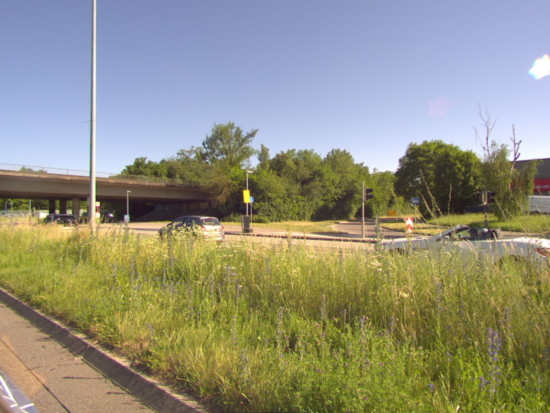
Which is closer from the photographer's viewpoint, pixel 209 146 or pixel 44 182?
pixel 44 182

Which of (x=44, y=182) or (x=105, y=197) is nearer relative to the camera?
(x=44, y=182)

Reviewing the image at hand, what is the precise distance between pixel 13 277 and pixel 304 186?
64.0 metres

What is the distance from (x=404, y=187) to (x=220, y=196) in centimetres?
3411

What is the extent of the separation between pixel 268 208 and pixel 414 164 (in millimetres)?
26456

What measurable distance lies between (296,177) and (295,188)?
2.26 meters

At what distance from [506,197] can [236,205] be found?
126ft

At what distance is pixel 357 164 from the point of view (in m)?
79.8

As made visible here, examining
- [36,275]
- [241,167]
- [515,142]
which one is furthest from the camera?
[241,167]

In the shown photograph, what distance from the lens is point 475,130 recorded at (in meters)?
33.0

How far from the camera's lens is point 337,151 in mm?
73392

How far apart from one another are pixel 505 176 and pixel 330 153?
47.8 m

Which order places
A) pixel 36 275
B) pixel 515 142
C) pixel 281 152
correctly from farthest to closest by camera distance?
pixel 281 152, pixel 515 142, pixel 36 275

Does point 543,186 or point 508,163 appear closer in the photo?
point 508,163

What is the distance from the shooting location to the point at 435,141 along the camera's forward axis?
212ft

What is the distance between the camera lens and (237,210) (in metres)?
58.4

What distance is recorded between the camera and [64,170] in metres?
45.2

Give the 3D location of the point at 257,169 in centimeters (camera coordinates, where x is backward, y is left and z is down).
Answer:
(-5738, 293, -609)

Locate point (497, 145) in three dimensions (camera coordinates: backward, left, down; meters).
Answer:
(-32.56, -20.92, -5.57)

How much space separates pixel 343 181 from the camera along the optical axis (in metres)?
70.9

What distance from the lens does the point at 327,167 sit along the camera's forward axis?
66.2 m

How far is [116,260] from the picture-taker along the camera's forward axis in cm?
802

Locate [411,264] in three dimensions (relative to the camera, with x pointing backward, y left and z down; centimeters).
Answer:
(-856, -338, 139)
